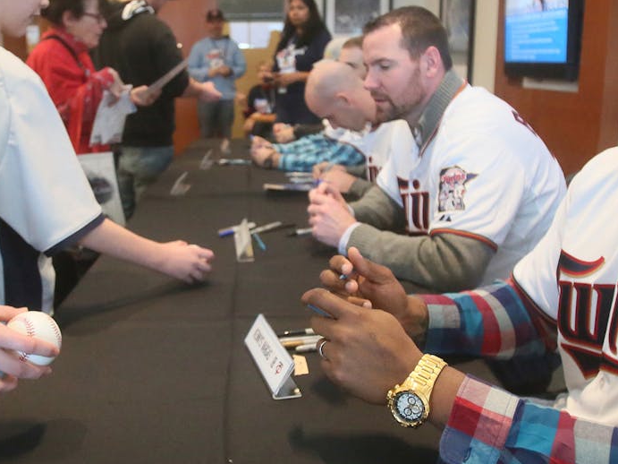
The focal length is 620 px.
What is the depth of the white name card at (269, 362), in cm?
94.0
